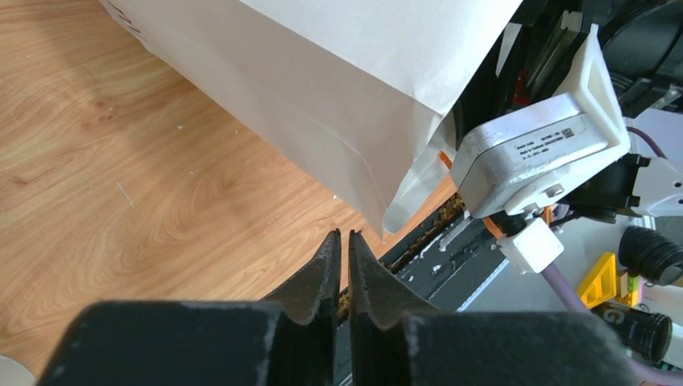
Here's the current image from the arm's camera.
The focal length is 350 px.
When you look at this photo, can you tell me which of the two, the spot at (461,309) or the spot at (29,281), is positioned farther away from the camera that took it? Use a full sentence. Between the spot at (461,309) and the spot at (29,281), the greater distance from the camera belongs to the spot at (461,309).
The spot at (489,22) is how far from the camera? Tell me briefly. The depth at the spot at (489,22) is 9.5 centimeters.
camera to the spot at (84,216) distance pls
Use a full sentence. From where the picture was taken, the spot at (84,216) is about 27.4 centimeters away.
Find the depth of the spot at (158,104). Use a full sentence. The camera is separated from the spot at (158,104) by 28.8 centimeters.
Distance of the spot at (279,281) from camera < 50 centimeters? Yes
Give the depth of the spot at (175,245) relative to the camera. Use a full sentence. The distance between the lens and the spot at (175,245) is 30.9 centimeters.
